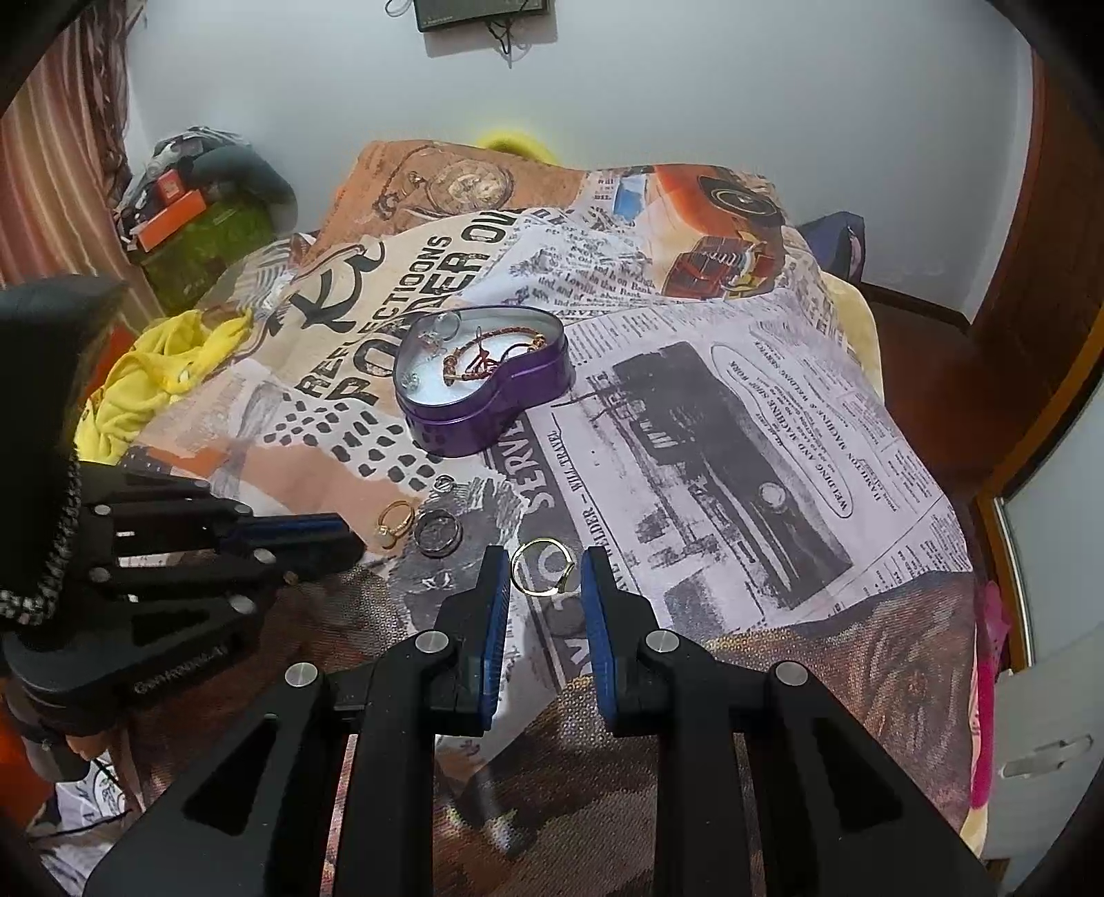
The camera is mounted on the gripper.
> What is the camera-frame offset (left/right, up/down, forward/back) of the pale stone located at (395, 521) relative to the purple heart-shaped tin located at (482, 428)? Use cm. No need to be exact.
4 centimetres left, 4 centimetres down, 2 centimetres back.
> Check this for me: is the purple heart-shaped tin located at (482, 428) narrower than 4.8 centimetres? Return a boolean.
False
